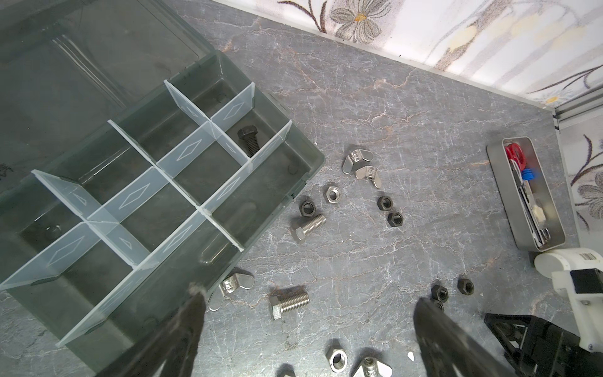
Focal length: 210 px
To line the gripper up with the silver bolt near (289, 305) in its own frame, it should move 2 cm to the left and 16 cm down.
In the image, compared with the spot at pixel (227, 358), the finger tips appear higher.
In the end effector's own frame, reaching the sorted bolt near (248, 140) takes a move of 8 cm to the left, 1 cm up and 22 cm forward.
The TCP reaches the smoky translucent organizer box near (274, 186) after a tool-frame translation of 5 cm to the left, 5 cm down and 21 cm forward.
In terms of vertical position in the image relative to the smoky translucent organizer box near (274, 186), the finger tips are further down.
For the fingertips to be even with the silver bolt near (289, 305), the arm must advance 11 cm.
